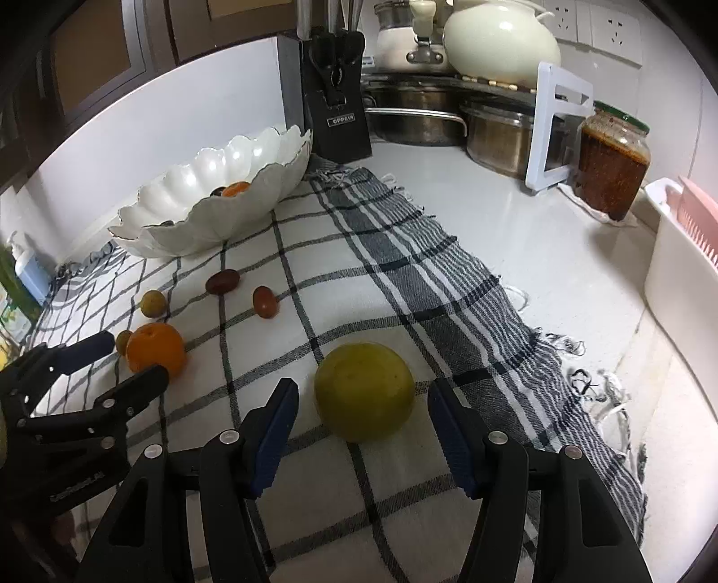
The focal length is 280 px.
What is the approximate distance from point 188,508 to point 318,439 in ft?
0.313

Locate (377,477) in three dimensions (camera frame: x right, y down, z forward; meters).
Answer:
(0.007, 0.082, 0.117)

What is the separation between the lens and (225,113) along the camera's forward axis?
0.363 m

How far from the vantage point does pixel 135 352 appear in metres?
0.142

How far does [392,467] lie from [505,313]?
4.62 inches

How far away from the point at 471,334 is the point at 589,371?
8.8 cm

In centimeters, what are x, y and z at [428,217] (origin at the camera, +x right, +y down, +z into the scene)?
(6.3, -8.8, 25.1)

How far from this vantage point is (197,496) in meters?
0.110

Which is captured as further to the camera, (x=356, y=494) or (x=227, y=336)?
(x=227, y=336)

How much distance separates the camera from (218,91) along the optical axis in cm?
32.5

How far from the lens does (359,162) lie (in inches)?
14.64

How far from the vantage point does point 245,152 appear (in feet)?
1.192

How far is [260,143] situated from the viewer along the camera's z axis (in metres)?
0.356

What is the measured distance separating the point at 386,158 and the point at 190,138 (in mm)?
357

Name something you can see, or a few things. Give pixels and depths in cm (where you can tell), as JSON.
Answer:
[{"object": "black knife block", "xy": [342, 138], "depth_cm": 34.1}, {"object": "green citrus", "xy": [364, 391], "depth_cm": 10.7}, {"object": "pink insert", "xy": [702, 212]}, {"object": "white rack", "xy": [557, 130], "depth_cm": 22.0}]

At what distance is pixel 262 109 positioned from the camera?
1.293 feet

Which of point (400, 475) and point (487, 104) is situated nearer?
point (400, 475)

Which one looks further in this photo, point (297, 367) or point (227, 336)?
point (227, 336)
